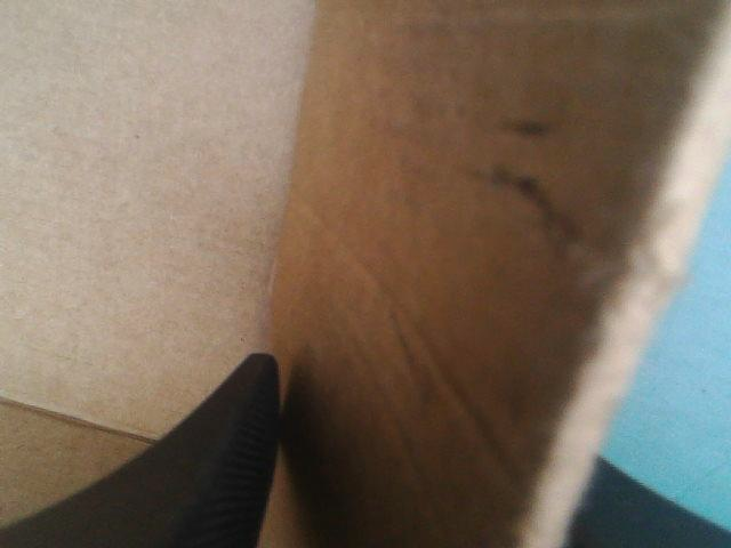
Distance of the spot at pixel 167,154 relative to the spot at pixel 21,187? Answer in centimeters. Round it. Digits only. 4
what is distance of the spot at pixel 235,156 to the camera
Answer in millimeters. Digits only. 140
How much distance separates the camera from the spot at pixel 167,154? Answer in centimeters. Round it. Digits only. 14
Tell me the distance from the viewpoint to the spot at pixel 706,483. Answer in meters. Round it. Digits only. 0.14
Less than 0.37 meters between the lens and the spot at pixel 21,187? Yep.
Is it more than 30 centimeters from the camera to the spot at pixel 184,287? Nope.
